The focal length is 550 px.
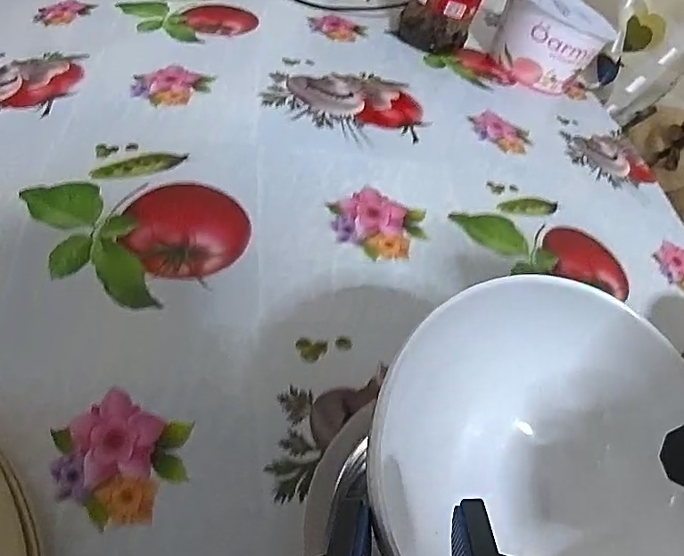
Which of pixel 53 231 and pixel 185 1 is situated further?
pixel 185 1

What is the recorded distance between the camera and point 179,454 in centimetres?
19.9

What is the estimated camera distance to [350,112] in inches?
14.58

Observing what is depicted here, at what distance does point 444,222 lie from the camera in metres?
0.320

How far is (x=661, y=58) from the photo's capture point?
58.7cm

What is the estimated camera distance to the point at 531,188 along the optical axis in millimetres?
369

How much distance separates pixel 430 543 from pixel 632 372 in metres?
0.084

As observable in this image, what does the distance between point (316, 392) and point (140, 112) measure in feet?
0.709

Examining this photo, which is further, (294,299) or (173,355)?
(294,299)

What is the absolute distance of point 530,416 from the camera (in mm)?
164

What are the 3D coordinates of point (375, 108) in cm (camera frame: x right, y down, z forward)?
(2.2, -12.3, 38.2)

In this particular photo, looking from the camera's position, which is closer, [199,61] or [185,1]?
[199,61]

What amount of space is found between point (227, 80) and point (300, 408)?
247 mm

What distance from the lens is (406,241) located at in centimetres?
30.1

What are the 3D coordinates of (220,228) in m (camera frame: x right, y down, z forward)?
(-0.062, -0.026, 0.275)

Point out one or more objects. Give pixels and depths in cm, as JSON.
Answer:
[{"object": "white bowl", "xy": [543, 457], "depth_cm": 16.2}, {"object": "table", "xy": [250, 278], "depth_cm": 26.0}]

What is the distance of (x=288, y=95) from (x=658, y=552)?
0.343 meters

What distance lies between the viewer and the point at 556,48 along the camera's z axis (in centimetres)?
44.4
